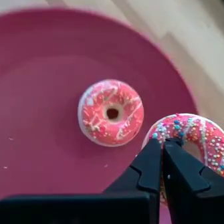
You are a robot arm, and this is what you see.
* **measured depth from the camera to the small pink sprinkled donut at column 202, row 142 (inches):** 4
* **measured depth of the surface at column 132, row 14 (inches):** 8
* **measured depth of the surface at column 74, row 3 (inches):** 7
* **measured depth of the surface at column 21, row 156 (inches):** 6
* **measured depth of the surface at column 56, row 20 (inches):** 6
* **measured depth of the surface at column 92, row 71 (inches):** 7
